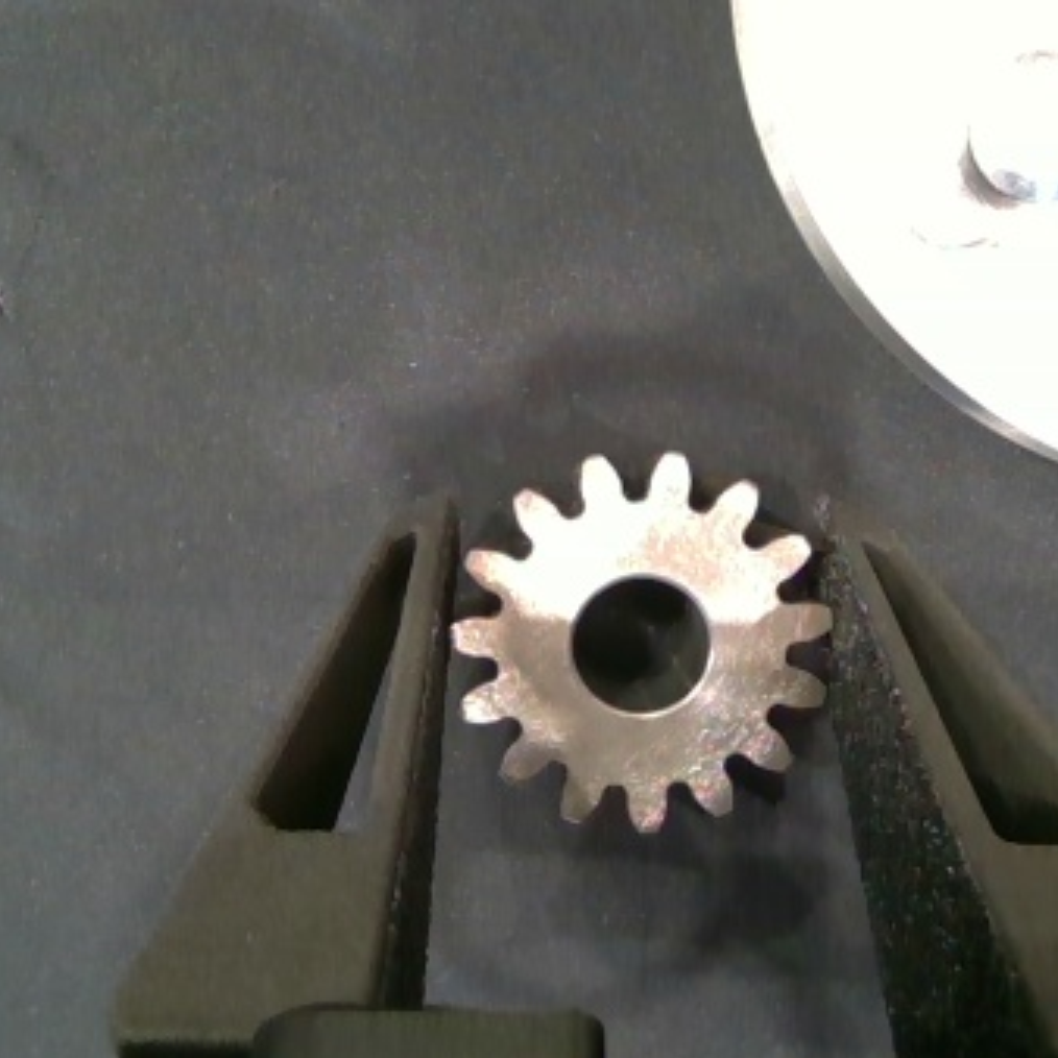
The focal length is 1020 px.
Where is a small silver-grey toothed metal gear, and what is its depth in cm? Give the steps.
Location: (630, 543)
Edge pixels: (641, 502), (641, 827)
Apparent size = 827 − 502 = 325 px
True size ≈ 3.8 cm
Distance = focal length × true size / apparent size = 1020 × 3.8 / 325 = 11.9 cm
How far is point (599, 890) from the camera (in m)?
0.138
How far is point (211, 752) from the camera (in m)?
0.135
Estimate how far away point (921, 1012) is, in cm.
8.6
